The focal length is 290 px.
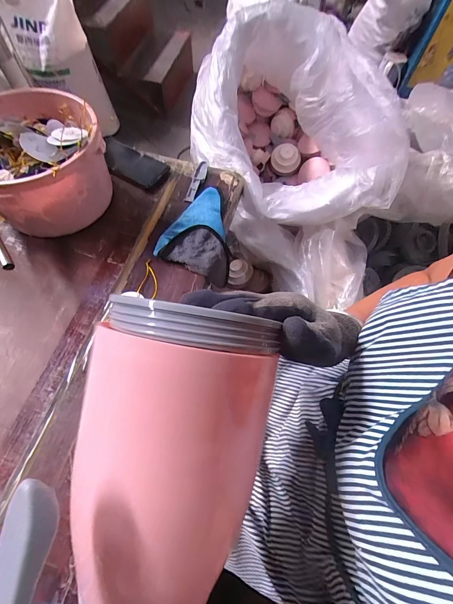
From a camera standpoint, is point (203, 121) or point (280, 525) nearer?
point (280, 525)

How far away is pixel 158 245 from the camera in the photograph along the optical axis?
19.53 inches

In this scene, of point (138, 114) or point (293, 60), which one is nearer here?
point (293, 60)

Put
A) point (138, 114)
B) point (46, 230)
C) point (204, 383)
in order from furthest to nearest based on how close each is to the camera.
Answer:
1. point (138, 114)
2. point (46, 230)
3. point (204, 383)

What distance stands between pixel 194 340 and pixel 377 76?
62.6 centimetres

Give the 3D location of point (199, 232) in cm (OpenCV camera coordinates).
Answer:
(-4.7, -12.2, 50.9)

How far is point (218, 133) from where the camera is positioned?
24.18 inches

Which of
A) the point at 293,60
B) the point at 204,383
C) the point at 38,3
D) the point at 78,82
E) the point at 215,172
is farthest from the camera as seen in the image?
the point at 78,82

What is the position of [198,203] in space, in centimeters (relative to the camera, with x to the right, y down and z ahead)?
(-5.2, -18.4, 54.9)

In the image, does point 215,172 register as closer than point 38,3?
Yes

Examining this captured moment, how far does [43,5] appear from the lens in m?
1.210

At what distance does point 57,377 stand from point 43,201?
0.256 metres

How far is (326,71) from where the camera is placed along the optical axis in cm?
58.8

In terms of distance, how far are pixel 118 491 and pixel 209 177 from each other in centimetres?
57.0

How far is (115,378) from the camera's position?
0.174 meters

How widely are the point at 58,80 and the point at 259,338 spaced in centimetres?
175.6

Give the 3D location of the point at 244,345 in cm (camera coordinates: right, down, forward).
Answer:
(1.1, 2.7, 18.5)

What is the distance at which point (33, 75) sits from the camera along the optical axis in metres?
1.303

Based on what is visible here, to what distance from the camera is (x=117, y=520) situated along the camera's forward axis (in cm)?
16.5

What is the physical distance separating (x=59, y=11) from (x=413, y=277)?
69.06 inches

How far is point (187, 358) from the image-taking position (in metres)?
0.167

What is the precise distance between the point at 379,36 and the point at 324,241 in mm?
1542

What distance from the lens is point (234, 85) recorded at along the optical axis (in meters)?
0.641
